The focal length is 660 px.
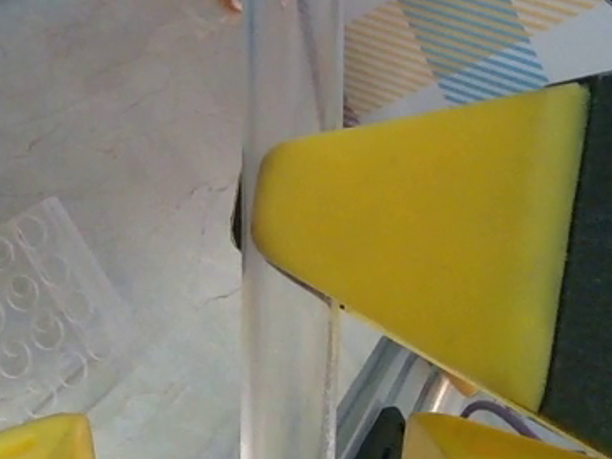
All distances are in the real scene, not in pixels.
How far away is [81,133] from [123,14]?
0.102 metres

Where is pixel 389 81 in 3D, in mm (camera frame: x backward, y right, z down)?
(-644, 80, -144)

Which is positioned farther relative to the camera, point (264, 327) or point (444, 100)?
point (444, 100)

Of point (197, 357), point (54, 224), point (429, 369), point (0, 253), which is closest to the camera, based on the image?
point (0, 253)

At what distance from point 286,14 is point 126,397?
0.910ft

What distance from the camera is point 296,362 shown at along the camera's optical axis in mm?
97

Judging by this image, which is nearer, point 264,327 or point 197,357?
point 264,327

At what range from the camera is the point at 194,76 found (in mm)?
448

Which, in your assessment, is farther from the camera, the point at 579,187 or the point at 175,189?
the point at 175,189

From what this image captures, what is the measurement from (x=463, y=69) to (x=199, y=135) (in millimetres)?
291

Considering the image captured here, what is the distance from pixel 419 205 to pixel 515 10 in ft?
1.833

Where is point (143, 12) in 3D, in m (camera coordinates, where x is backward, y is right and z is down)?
(-0.424, -0.107, -0.144)

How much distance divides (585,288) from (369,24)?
594 mm

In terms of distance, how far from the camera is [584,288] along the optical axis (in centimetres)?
7.1

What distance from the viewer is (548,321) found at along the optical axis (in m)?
0.071

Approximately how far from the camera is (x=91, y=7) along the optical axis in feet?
1.264

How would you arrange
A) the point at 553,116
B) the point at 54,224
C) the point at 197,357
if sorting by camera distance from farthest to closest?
the point at 197,357 → the point at 54,224 → the point at 553,116

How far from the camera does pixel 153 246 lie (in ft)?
1.217

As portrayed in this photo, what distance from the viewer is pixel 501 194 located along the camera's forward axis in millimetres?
72

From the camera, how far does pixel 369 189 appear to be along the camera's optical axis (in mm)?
80

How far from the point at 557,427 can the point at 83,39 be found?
1.189 ft

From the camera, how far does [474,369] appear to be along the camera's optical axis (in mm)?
73

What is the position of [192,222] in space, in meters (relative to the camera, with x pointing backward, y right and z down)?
(-0.402, -0.070, -0.004)
